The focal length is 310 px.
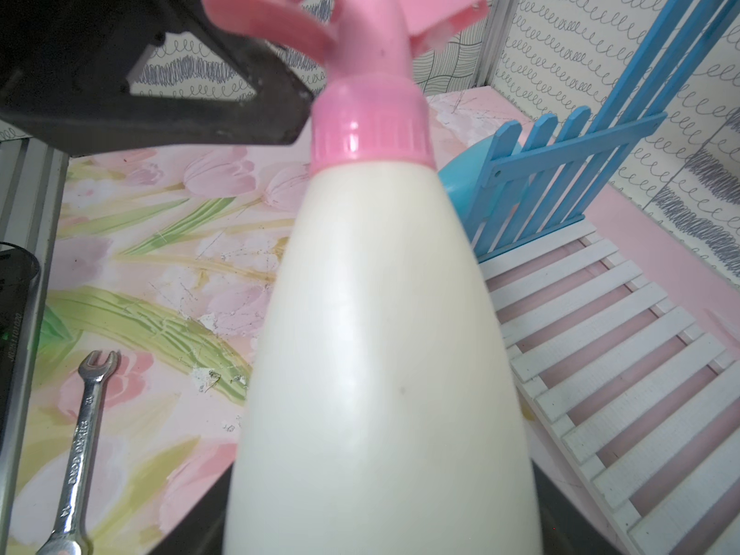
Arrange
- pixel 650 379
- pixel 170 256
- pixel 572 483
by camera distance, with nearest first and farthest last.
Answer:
pixel 572 483 < pixel 650 379 < pixel 170 256

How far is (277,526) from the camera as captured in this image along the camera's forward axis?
0.171ft

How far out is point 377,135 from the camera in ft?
0.229

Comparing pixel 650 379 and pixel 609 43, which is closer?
pixel 650 379

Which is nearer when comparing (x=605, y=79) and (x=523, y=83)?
(x=605, y=79)

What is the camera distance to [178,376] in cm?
27.2

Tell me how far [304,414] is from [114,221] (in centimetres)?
42.2

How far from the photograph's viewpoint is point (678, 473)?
23.8 centimetres

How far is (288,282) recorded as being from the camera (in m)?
0.067

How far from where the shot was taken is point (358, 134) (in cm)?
7.0

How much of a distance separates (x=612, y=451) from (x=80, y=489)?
1.297 feet

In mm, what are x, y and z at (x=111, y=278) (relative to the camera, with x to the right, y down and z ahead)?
(-260, 1, 320)

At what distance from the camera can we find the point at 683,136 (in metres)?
0.389

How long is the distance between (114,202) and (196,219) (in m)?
0.104

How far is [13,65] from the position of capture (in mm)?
83

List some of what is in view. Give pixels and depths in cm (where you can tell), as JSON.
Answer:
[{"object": "white bottle", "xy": [385, 337]}, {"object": "wrench", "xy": [82, 432], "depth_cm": 24.1}]

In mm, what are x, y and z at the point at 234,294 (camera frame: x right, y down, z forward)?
(-136, 15, 318)

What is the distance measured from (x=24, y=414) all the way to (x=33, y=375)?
30 mm
